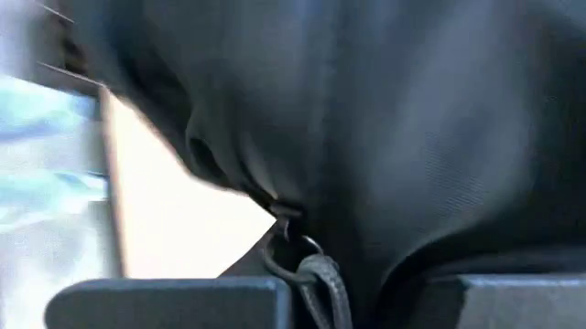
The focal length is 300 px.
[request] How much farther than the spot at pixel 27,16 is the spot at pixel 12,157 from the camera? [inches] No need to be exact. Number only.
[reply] 2
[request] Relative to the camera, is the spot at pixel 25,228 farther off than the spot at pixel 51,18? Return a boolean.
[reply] True
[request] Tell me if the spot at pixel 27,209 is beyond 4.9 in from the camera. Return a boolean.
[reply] True
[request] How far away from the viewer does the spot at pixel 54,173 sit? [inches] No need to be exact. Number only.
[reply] 10
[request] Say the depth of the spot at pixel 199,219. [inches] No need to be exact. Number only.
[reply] 9
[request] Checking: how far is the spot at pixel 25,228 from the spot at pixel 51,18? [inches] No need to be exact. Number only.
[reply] 7
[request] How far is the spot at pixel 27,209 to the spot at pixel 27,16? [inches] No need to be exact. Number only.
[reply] 6
